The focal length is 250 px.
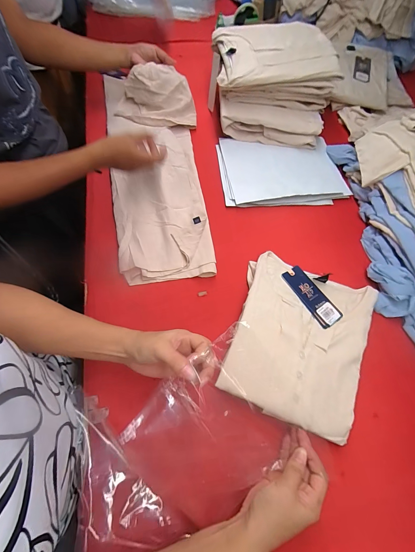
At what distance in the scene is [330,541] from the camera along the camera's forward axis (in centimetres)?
33.9

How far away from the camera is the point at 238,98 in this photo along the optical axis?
1.975 ft

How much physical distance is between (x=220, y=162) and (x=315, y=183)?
0.24m

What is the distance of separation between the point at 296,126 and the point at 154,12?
813mm

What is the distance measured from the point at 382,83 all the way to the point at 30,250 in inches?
41.41

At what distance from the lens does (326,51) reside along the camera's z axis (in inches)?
22.86

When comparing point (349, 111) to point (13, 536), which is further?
point (349, 111)

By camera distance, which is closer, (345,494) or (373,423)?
(345,494)

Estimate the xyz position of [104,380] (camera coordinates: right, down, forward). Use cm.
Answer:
(-16.6, 16.8, 40.3)

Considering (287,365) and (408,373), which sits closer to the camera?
(287,365)

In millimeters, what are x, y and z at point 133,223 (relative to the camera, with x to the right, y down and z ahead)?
(-155, -110, 518)

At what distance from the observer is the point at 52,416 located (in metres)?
0.27

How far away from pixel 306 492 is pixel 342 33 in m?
1.20

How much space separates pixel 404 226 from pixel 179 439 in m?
0.54

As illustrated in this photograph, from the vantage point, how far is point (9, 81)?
384 millimetres

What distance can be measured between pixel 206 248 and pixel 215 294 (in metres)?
0.10

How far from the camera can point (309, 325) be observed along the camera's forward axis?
434 millimetres

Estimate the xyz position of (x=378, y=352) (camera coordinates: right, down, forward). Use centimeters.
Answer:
(30.1, 13.5, 45.4)

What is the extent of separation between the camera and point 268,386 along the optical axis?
1.228 feet

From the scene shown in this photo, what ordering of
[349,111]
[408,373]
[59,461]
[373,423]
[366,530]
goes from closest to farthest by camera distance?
[59,461] < [366,530] < [373,423] < [408,373] < [349,111]

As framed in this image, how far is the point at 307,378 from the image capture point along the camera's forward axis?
1.264ft

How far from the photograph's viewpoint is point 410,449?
39.6 cm

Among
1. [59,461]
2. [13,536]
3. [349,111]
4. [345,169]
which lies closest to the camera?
[13,536]
